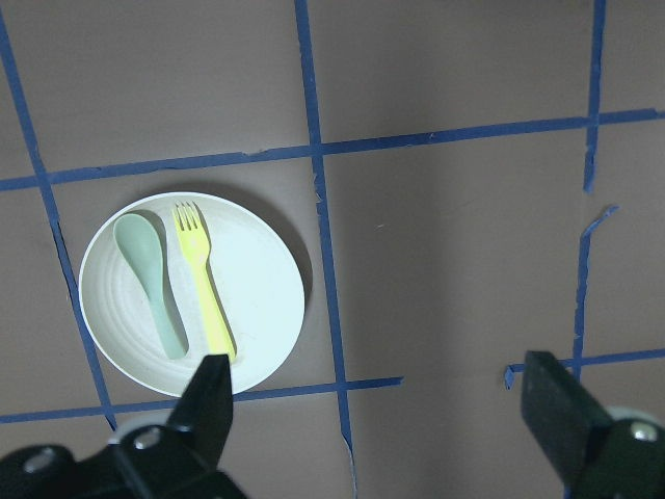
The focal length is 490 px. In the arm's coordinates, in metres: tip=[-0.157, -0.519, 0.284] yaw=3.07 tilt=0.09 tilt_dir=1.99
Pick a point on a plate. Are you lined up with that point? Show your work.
Plate: pixel (257, 278)
Where the gripper would land: (347, 201)
Error right in the image ≈ -0.084 m
Error up in the image ≈ -0.070 m
Image right, in the arm's axes = (cos(yaw), sin(yaw)) = (cos(3.07), sin(3.07)) = (-0.997, 0.072)
Image up, in the arm's axes = (-sin(yaw), cos(yaw)) = (-0.072, -0.997)
Move = error right * image right + error up * image up = -0.084 * (-0.997, 0.072) + (-0.070) * (-0.072, -0.997) = (0.089, 0.064) m
New position = tip + move = (-0.157, -0.519) + (0.089, 0.064) = (-0.068, -0.455) m
Length of the move = sqrt(0.089^2 + 0.064^2) = 0.110 m
Lined up (within 0.02 m)? 0.110 >= 0.02, so no
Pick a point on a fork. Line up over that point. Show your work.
Fork: pixel (194, 243)
Where the gripper would land: (347, 201)
Error right in the image ≈ -0.136 m
Error up in the image ≈ -0.033 m
Image right, in the arm's axes = (cos(yaw), sin(yaw)) = (cos(3.07), sin(3.07)) = (-0.997, 0.072)
Image up, in the arm's axes = (-sin(yaw), cos(yaw)) = (-0.072, -0.997)
Move = error right * image right + error up * image up = -0.136 * (-0.997, 0.072) + (-0.033) * (-0.072, -0.997) = (0.138, 0.023) m
New position = tip + move = (-0.157, -0.519) + (0.138, 0.023) = (-0.019, -0.496) m
Length of the move = sqrt(0.138^2 + 0.023^2) = 0.140 m
Already lined up (within 0.02 m)? 0.140 >= 0.02, so no
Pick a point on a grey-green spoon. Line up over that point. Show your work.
Grey-green spoon: pixel (137, 238)
Where the gripper would land: (347, 201)
Error right in the image ≈ -0.190 m
Error up in the image ≈ -0.030 m
Image right, in the arm's axes = (cos(yaw), sin(yaw)) = (cos(3.07), sin(3.07)) = (-0.997, 0.072)
Image up, in the arm's axes = (-sin(yaw), cos(yaw)) = (-0.072, -0.997)
Move = error right * image right + error up * image up = -0.190 * (-0.997, 0.072) + (-0.030) * (-0.072, -0.997) = (0.192, 0.016) m
New position = tip + move = (-0.157, -0.519) + (0.192, 0.016) = (0.035, -0.503) m
Length of the move = sqrt(0.192^2 + 0.016^2) = 0.193 m
Already lined up (within 0.02 m)? 0.193 >= 0.02, so no
